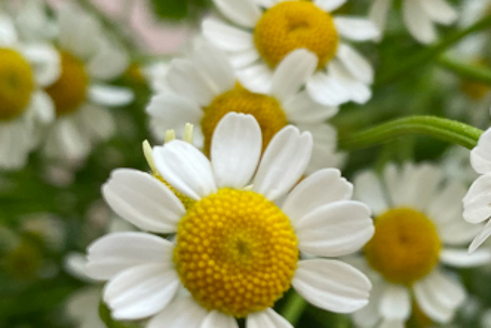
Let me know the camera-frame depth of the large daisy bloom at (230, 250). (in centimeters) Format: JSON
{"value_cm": 10.4}
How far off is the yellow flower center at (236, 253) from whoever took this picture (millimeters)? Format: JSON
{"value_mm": 104}
